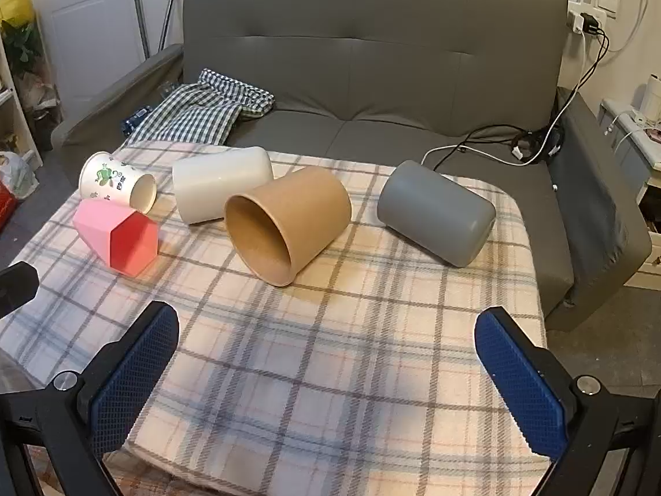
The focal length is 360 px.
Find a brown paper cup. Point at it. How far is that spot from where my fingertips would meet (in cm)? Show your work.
Where the fingertips would meet: pixel (331, 301), depth ≈ 12.9 cm
Brown paper cup: pixel (278, 225), depth ≈ 26.1 cm
Ahead = object depth − fingertip depth = 26.1 − 12.9 = 13.2 cm
Right of the fingertips ≈ -3.8 cm
Down from the fingertips ≈ -2.0 cm
Distance = √(ahead² + right² + down²) = √(13.2² + (-3.8)² + (-2.0)²) = 13.9 cm
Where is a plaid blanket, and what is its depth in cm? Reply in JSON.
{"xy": [198, 113], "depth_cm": 88.5}
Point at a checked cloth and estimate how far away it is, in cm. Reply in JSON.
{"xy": [339, 397], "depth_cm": 23.1}
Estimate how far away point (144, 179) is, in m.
0.367
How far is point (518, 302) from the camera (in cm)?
28.9
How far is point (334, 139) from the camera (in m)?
0.900
